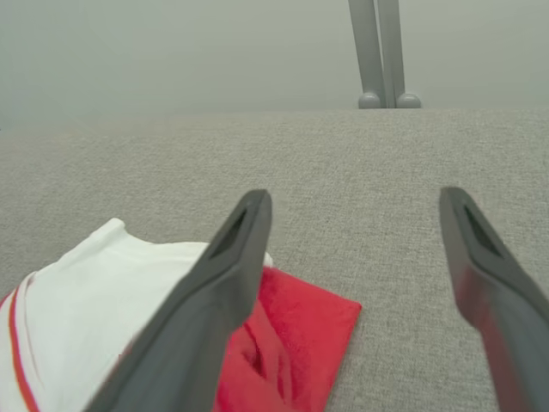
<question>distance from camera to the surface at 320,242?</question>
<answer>Approximately 10.6 inches.</answer>
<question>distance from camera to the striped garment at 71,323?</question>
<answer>Approximately 8.5 inches.</answer>
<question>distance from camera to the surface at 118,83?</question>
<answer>Approximately 36.3 inches.</answer>
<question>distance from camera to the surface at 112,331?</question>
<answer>Approximately 7.7 inches.</answer>
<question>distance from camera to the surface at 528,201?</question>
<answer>Approximately 9.8 inches.</answer>
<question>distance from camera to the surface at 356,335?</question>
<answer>Approximately 8.5 inches.</answer>
